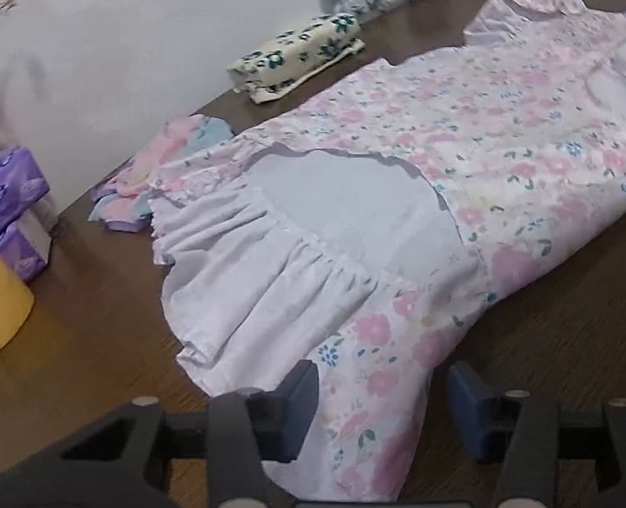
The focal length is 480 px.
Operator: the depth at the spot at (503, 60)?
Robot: 16 inches
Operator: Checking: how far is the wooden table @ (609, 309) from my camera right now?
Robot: 7 inches
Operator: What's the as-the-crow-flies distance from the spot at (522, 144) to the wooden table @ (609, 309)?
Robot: 6 inches
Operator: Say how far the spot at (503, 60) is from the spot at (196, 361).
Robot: 15 inches
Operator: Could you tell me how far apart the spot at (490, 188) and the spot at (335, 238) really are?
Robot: 4 inches
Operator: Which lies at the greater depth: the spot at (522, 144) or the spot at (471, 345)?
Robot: the spot at (522, 144)
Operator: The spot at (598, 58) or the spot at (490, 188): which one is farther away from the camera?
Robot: the spot at (598, 58)
